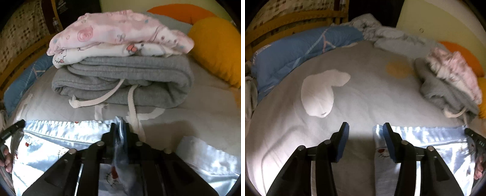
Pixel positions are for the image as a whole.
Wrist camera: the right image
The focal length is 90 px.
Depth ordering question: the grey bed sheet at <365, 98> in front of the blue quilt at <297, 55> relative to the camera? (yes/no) yes
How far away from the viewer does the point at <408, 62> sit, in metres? Around 0.340 m.
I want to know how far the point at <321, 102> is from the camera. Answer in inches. Estimated at 5.7 in.
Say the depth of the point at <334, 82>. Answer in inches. I'd say 7.3 in.
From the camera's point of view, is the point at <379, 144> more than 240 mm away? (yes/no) no
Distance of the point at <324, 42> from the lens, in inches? It's about 11.8 in away.
